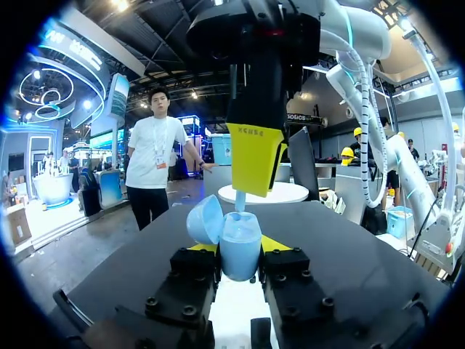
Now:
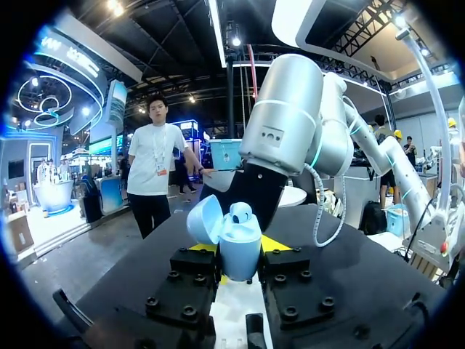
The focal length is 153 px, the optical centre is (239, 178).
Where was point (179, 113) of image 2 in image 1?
[180, 109]
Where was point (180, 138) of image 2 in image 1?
[181, 132]
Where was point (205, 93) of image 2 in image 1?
[207, 89]
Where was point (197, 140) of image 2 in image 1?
[198, 136]
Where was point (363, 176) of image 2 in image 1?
[365, 176]
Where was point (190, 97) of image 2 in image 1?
[193, 93]
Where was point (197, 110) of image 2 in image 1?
[199, 106]
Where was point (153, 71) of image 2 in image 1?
[156, 66]
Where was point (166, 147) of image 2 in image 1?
[167, 140]
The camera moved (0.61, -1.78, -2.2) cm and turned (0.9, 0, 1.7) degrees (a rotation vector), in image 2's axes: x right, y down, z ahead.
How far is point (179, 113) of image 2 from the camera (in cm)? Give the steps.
In image 1: (180, 109)
Lens distortion: too large to triangulate
Depth by eye ≈ 568.0 cm
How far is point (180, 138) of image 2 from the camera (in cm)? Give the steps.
In image 1: (181, 132)
Lens distortion: too large to triangulate
Depth by eye ≈ 119.0 cm
